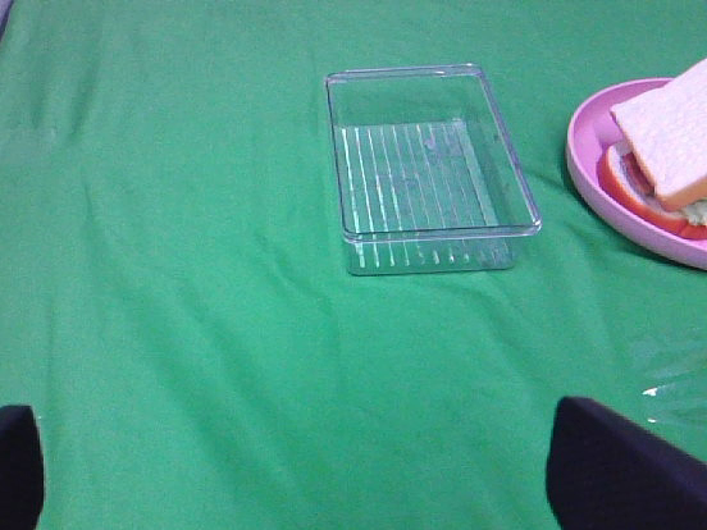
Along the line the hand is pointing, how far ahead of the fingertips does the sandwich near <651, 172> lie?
36.0 cm
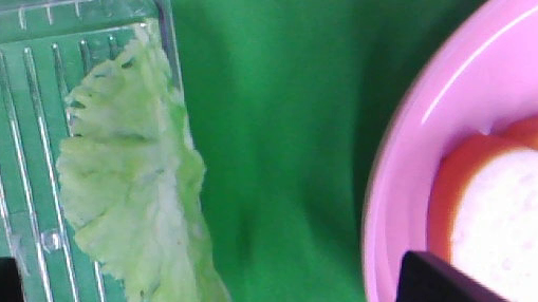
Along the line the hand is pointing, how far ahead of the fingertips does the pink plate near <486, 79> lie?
8.0 cm
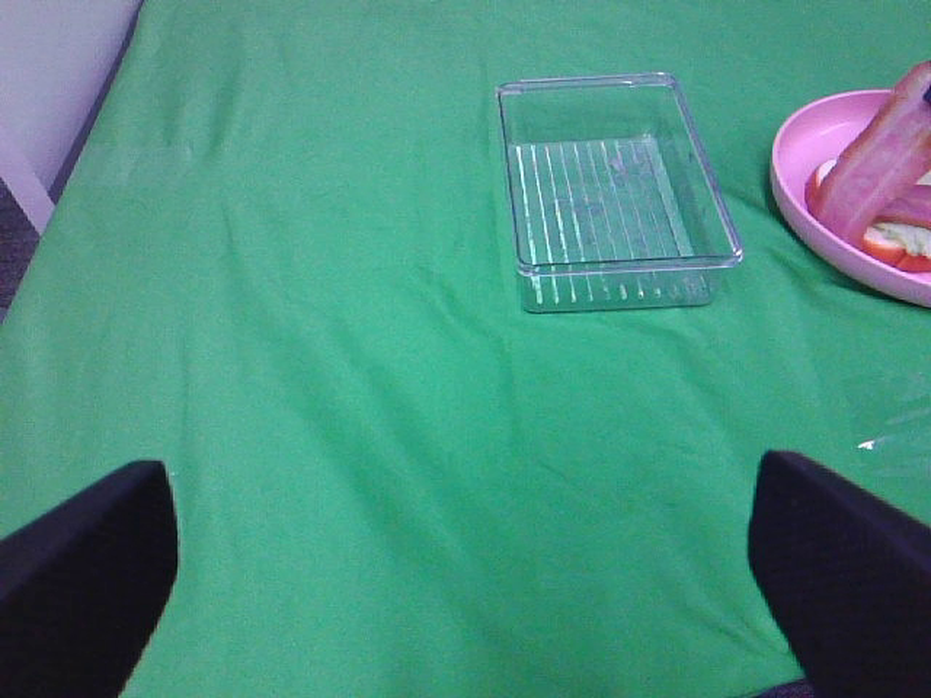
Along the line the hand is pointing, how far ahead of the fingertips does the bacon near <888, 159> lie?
35.7 cm
